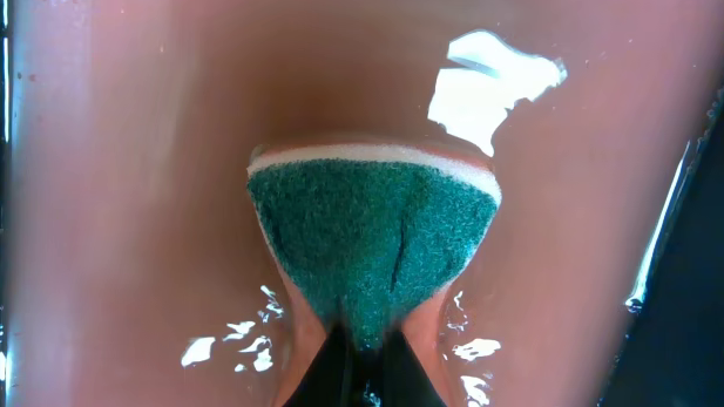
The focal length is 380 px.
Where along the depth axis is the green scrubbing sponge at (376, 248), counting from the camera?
About 3.2in from the camera.
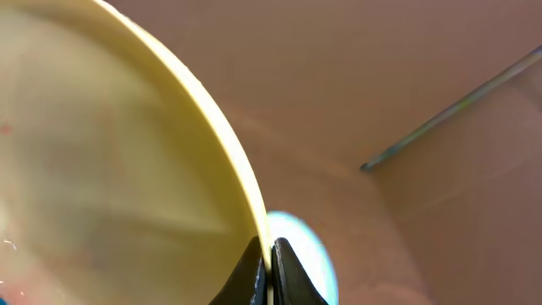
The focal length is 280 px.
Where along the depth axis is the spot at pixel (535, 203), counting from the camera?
About 23.1in from the camera.
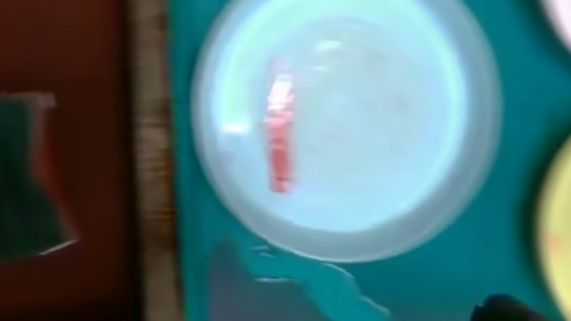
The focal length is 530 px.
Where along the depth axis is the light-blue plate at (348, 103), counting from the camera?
About 13.6in from the camera.
